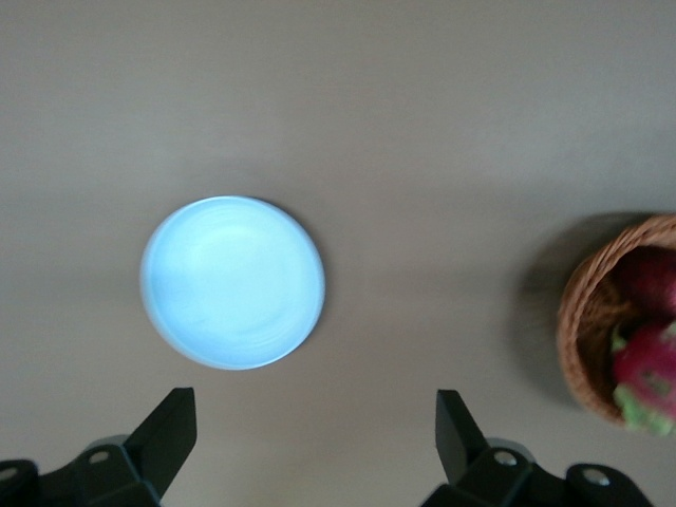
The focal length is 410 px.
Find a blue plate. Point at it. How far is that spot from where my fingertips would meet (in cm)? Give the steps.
Where the fingertips would meet: at (315, 412), depth ≈ 16.4 cm
Blue plate: at (233, 274), depth ≈ 47.0 cm
Ahead = object depth - fingertip depth = 47.0 - 16.4 = 30.6 cm
Right of the fingertips ≈ -11.3 cm
Down from the fingertips ≈ -4.4 cm
Straight-line distance = sqrt(ahead^2 + right^2 + down^2) = sqrt(30.6^2 + (-11.3)^2 + (-4.4)^2) = 32.9 cm
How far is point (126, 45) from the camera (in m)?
0.42
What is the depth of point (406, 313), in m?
0.48
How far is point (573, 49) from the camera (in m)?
0.42
